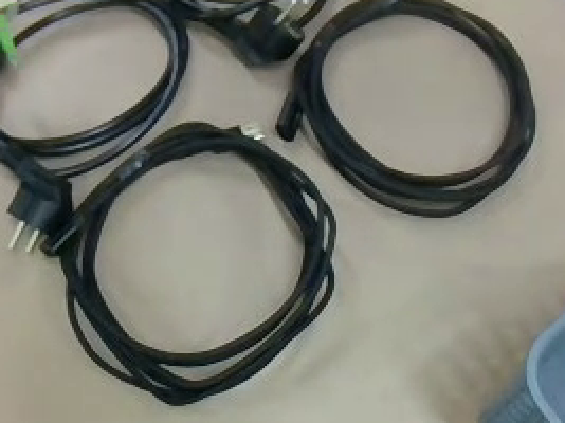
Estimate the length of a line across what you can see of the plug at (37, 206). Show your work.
Real size ≈ 3.6 cm
Edge pixels: (11, 204), (70, 210)
Apparent size = sqrt((70 - 11)^2 + (210 - 204)^2) = 59 px
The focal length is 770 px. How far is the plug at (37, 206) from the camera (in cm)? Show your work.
Depth = focal length * real size / apparent size = 770 * 3.6 / 59 = 47.0 cm
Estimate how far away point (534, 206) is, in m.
0.467
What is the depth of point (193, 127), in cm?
48.2
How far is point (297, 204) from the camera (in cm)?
46.3
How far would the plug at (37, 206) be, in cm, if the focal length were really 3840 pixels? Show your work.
Depth = focal length * real size / apparent size = 3840 * 3.6 / 59 = 234.3 cm
